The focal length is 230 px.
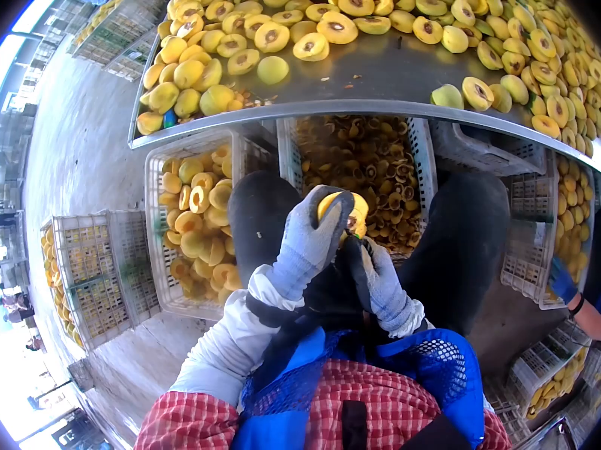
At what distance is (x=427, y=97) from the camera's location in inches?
13.14

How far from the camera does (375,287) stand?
0.821ft

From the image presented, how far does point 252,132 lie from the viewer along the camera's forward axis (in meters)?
0.565

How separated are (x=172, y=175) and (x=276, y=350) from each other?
0.558 metres

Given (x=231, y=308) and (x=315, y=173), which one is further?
(x=315, y=173)

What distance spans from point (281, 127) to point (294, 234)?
13.78 inches

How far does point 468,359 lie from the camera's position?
0.162 m

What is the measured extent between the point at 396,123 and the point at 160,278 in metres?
0.858

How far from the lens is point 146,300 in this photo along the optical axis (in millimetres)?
810

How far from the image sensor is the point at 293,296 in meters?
0.260

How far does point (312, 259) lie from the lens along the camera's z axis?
249 millimetres

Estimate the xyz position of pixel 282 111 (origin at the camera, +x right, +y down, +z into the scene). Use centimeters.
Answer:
(-2.7, -17.9, 33.1)

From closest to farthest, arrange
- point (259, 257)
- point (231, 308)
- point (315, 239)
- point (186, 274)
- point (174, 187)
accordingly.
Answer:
point (315, 239) → point (231, 308) → point (259, 257) → point (174, 187) → point (186, 274)

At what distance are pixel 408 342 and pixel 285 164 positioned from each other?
1.415 feet

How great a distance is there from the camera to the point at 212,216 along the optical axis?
0.554 meters

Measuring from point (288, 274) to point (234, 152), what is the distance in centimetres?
40.0

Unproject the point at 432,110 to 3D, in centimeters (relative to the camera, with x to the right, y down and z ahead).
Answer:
(20.0, -17.6, 27.8)

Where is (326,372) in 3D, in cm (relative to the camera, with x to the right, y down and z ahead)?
(3.4, 18.9, 24.9)

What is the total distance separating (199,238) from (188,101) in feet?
1.169

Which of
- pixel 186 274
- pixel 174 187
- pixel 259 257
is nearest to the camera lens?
pixel 259 257

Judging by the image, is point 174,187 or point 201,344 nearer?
point 201,344

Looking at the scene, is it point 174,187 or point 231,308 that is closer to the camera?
point 231,308

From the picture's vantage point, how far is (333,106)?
1.008ft
